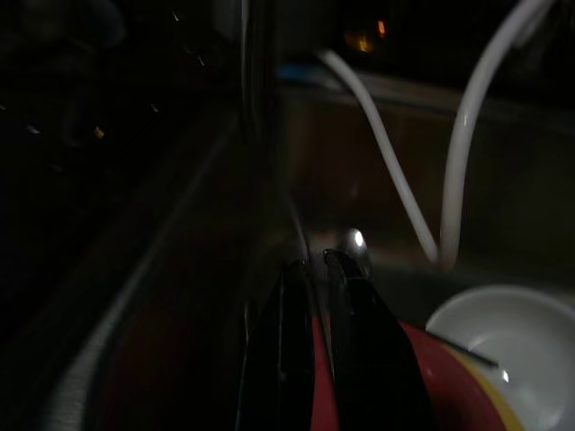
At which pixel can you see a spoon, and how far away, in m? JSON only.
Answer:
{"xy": [353, 244], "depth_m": 0.400}

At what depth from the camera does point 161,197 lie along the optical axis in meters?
0.18

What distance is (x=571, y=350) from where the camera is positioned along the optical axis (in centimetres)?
29.3

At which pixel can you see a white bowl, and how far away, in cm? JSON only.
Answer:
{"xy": [503, 338], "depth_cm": 31.4}

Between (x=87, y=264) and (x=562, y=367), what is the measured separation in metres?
0.35

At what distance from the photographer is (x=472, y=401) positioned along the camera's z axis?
0.910 ft

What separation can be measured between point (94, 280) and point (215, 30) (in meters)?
0.25

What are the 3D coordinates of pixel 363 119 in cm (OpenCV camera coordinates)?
(6.9, -8.8, 33.1)

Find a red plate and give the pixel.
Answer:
(442, 386)

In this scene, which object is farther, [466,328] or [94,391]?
[466,328]

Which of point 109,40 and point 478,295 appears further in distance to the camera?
point 478,295

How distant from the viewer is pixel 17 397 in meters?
0.10

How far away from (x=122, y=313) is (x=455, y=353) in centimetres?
28.8

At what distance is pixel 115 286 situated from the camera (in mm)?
145

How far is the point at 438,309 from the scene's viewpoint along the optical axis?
33.4 cm

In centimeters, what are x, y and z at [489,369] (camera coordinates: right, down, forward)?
(17.0, 13.0, 30.7)

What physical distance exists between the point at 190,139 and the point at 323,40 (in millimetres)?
170

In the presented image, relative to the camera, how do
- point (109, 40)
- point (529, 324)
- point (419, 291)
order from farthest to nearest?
1. point (419, 291)
2. point (529, 324)
3. point (109, 40)

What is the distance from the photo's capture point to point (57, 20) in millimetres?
263

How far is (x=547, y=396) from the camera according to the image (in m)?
0.28
